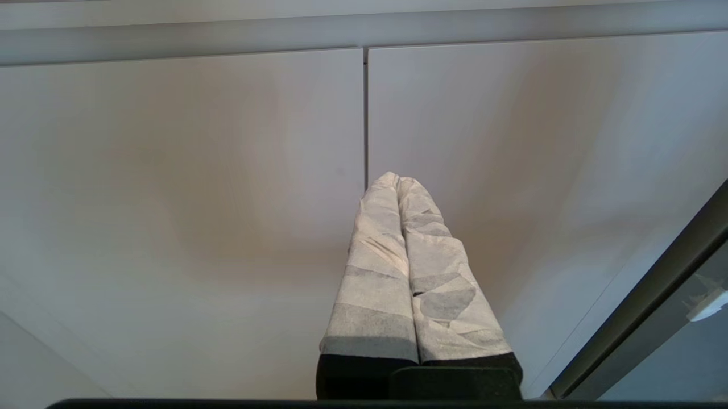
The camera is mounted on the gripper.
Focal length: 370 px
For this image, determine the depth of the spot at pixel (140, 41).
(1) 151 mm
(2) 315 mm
(2)

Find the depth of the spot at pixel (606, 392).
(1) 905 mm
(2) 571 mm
(1)

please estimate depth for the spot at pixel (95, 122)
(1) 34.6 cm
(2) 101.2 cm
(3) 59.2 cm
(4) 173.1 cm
(1)

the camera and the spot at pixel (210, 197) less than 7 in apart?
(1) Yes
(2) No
(2)

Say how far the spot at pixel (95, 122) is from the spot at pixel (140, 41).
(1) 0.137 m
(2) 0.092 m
(2)

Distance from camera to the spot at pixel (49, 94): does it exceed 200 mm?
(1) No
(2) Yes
(2)

